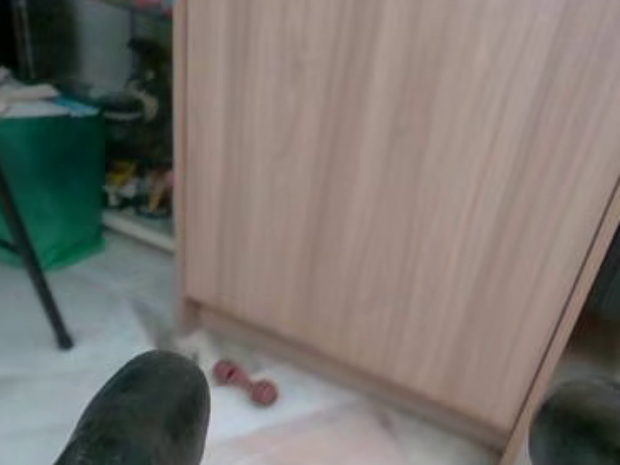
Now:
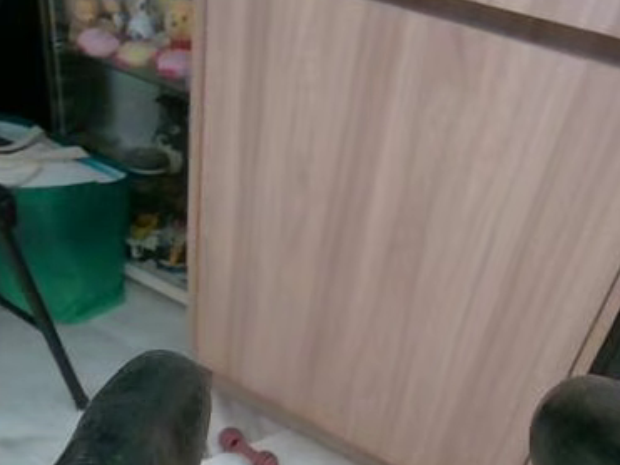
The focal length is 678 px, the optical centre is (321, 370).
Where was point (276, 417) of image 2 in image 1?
[273, 350]
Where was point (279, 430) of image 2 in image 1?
[277, 364]
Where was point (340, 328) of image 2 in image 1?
[339, 235]
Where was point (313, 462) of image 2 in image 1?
[314, 392]
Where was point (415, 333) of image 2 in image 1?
[420, 231]
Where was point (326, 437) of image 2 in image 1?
[327, 362]
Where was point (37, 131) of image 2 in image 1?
[3, 72]
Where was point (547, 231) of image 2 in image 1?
[561, 96]
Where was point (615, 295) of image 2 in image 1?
out of view
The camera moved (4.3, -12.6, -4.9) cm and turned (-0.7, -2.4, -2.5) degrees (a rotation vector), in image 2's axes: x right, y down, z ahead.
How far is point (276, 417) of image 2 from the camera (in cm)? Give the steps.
In image 1: (273, 350)
Lens distortion: small
Corrected for the turn = (273, 350) rotated by (0.7, 2.4, 2.5) degrees = (303, 340)
Disparity in y = 340 - 417 = -77 px
Pixels from centre = 340 - 370 = -30 px
Depth = (focal length * move down - pixels from centre * move ahead) / disparity = (678 * (-12.6) - (-30) * (-4.9)) / (-77) = (-8542.8 - 147) / (-77) = -8689.8 / (-77) = 112.9 cm
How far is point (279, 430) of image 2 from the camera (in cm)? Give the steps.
In image 1: (277, 364)
Lens distortion: small
Corrected for the turn = (277, 364) rotated by (0.7, 2.4, 2.5) degrees = (306, 354)
Disparity in y = 354 - 430 = -76 px
Pixels from centre = 354 - 370 = -16 px
Depth = (focal length * move down - pixels from centre * move ahead) / disparity = (678 * (-12.6) - (-16) * (-4.9)) / (-76) = (-8542.8 - 78.4) / (-76) = -8621.2 / (-76) = 113.4 cm
